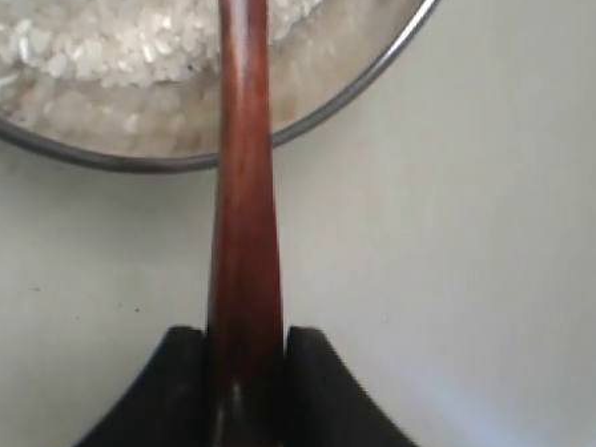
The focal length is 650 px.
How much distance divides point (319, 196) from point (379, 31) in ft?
0.358

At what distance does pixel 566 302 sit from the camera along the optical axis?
1.452ft

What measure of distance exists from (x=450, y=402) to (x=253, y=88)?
0.340m

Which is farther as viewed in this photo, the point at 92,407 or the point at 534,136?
the point at 534,136

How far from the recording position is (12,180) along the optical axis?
17.5cm

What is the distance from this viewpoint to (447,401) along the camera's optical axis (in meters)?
0.405

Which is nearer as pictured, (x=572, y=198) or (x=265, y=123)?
(x=265, y=123)

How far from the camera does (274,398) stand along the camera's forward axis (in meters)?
0.109

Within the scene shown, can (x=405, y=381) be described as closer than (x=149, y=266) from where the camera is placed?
No

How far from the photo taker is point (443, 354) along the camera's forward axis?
1.229ft

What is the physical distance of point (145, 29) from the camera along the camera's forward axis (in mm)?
136

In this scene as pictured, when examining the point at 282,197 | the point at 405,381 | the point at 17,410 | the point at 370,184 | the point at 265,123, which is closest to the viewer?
the point at 265,123

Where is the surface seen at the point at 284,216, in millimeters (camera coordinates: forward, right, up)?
(248, -5, 3)

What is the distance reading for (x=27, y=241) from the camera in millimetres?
187

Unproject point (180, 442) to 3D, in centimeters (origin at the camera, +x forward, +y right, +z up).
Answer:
(8.2, -1.5, -2.7)

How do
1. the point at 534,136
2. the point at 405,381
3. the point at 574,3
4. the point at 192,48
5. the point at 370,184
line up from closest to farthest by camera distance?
the point at 192,48 < the point at 370,184 < the point at 574,3 < the point at 534,136 < the point at 405,381

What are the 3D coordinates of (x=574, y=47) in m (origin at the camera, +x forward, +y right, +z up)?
(0.313, 0.127, 0.082)

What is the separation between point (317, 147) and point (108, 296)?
9.1cm

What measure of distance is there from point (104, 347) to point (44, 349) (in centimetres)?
2.1

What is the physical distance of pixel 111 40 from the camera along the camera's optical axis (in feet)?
0.438

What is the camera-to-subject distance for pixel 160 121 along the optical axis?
5.43 inches

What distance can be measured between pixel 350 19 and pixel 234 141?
0.215ft

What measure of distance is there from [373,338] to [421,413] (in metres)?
0.092
